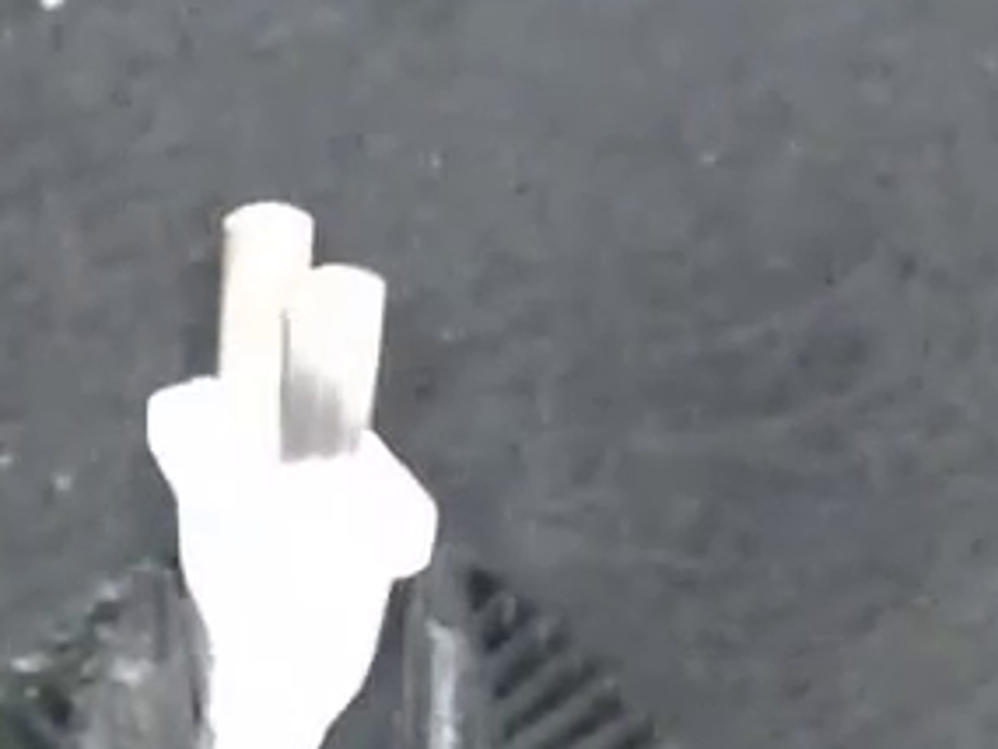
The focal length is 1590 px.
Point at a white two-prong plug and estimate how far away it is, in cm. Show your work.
Location: (302, 519)
Edges: (182, 564), (433, 538)
Size in the image = sqrt((433 - 182)^2 + (564 - 538)^2) = 252 px
Real size ≈ 1.8 cm
Distance = focal length * real size / size in the image = 1590 * 1.8 / 252 = 11.4 cm
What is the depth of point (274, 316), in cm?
11.7
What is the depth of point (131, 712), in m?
0.11
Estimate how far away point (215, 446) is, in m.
0.12
